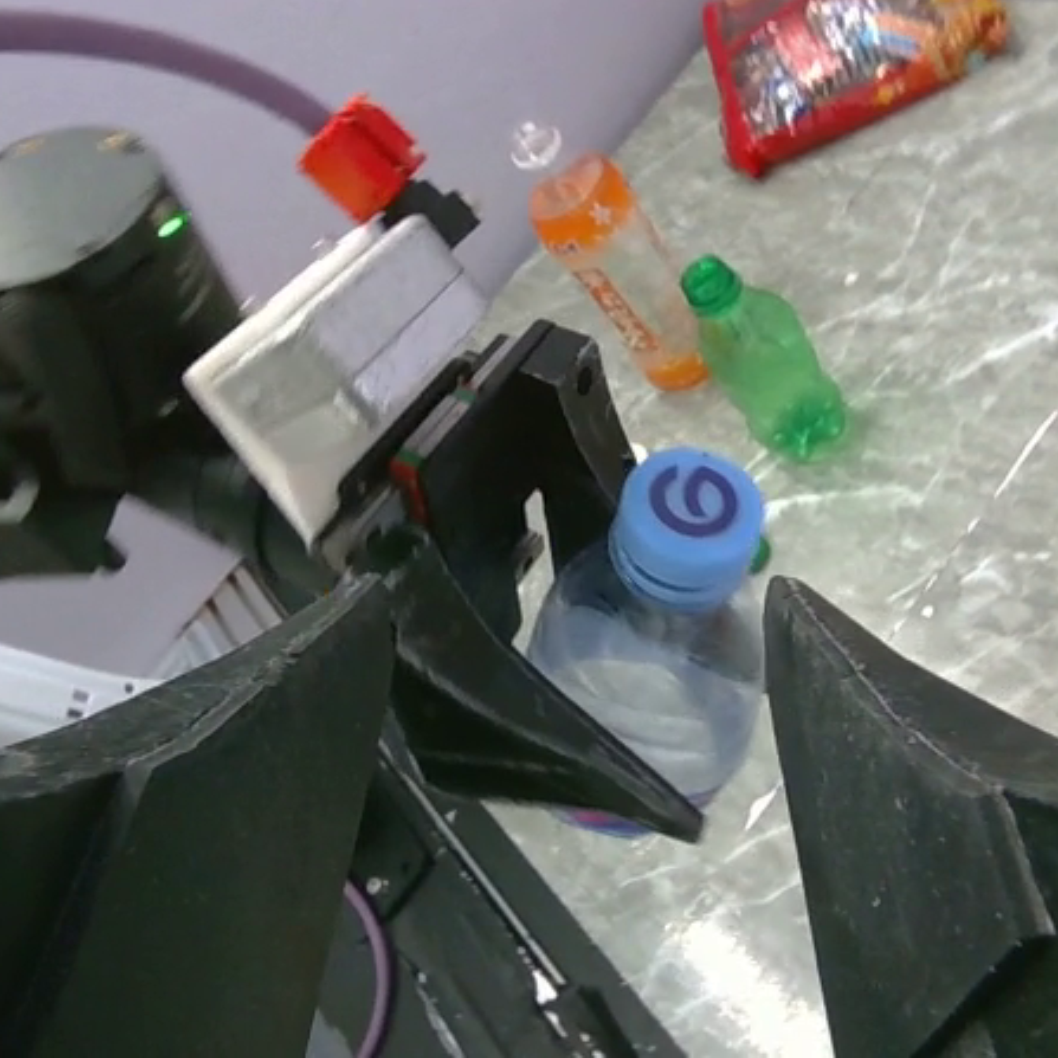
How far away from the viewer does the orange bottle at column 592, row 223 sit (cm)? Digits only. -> 55.2
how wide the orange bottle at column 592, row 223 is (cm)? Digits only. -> 5.6
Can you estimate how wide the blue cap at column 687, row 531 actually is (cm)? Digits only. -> 3.0
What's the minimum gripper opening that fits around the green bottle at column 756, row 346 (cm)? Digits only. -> 5.6
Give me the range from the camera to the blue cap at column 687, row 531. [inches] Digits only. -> 7.7
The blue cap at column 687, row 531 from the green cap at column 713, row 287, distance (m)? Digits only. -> 0.321
